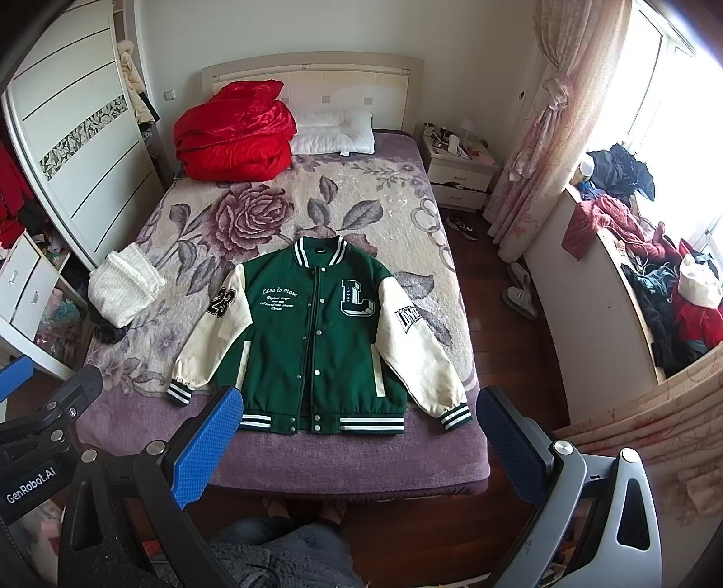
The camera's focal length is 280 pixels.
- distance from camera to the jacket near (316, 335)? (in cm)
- That's 83 centimetres.
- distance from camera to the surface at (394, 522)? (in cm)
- That's 89 centimetres.
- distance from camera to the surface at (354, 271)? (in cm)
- That's 97 centimetres.
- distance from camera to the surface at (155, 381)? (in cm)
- That's 69 centimetres.
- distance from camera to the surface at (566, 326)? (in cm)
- That's 123 centimetres.
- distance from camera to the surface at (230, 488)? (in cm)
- That's 58 centimetres.
